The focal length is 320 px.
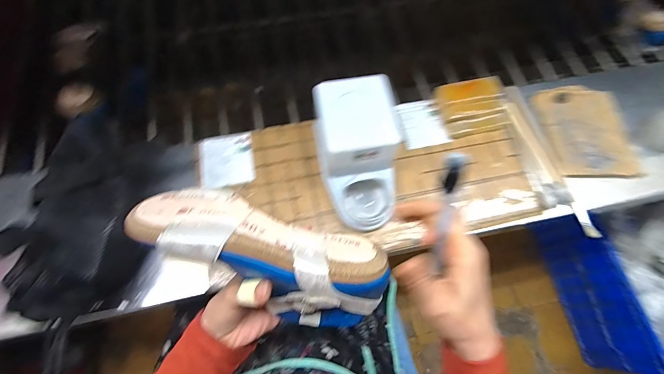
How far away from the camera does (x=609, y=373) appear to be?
3.576ft

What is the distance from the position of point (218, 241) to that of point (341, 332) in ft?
0.979

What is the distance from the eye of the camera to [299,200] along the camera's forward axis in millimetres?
479

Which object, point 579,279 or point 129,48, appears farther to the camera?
point 579,279

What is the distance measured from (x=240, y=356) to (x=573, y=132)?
0.597 m

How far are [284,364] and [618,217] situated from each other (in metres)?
1.137

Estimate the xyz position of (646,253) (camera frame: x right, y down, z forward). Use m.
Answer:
(0.957, 0.203, 0.973)

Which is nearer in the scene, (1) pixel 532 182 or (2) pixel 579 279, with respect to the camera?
(1) pixel 532 182

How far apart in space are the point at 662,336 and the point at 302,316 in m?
1.182

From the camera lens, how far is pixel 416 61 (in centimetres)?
126.9

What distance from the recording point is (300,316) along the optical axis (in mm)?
314

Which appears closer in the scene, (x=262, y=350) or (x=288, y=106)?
(x=262, y=350)

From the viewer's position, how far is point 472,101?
52.0 cm

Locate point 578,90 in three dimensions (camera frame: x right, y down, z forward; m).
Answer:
(0.441, -0.172, 0.571)

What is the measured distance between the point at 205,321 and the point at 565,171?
0.546 metres

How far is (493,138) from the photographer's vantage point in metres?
0.525

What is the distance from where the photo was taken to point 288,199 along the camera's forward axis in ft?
1.582

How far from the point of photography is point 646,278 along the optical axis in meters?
0.927

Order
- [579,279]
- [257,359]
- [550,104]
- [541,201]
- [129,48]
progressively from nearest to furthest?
[257,359] < [541,201] < [550,104] < [129,48] < [579,279]

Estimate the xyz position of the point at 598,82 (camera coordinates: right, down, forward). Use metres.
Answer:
(0.496, -0.194, 0.594)

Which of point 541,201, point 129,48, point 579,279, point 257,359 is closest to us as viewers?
point 257,359

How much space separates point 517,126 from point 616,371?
1099mm

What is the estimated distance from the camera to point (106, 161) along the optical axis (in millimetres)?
404
